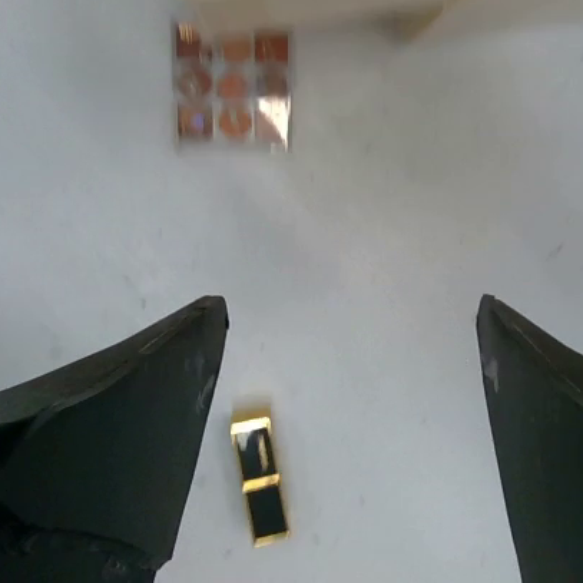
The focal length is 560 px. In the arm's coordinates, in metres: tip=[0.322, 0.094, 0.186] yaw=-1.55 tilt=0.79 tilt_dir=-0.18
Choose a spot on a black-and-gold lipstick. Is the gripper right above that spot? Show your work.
Black-and-gold lipstick: at (261, 476)
Where the gripper would land: (302, 239)
Gap right in the image ≈ -0.026 m
Gap up in the image ≈ -0.141 m
Image right, in the arm's axes = (cos(yaw), sin(yaw)) = (cos(-1.55), sin(-1.55)) = (0.021, -1.000)
Image up, in the arm's axes = (-sin(yaw), cos(yaw)) = (1.000, 0.021)
Move = gap right × image right + gap up × image up = -0.026 × (0.021, -1.000) + (-0.141) × (1.000, 0.021) = (-0.142, 0.023) m
Goal = tip + move = (0.322, 0.094) + (-0.142, 0.023) = (0.180, 0.117) m
Distance to move = √((-0.142)² + 0.023²) = 0.144 m
Lined up (within 0.02 m)? 0.144 ≥ 0.02, so no
